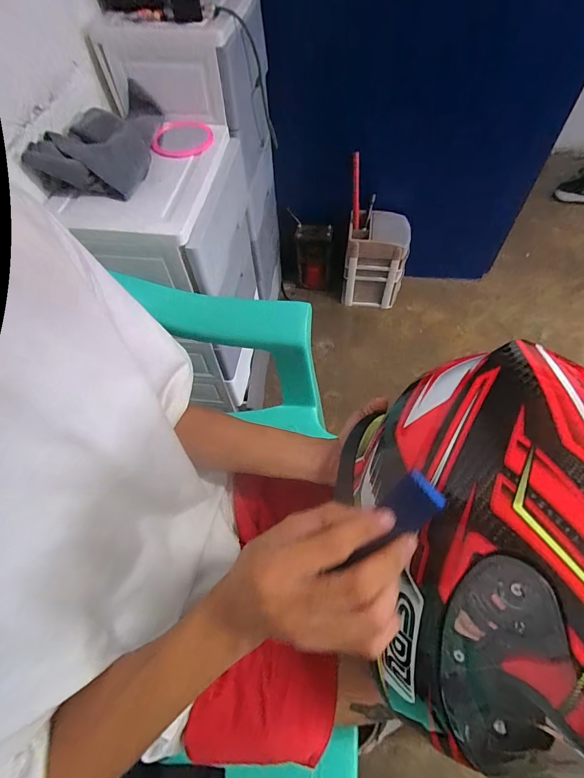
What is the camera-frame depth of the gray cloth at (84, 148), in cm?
66.6
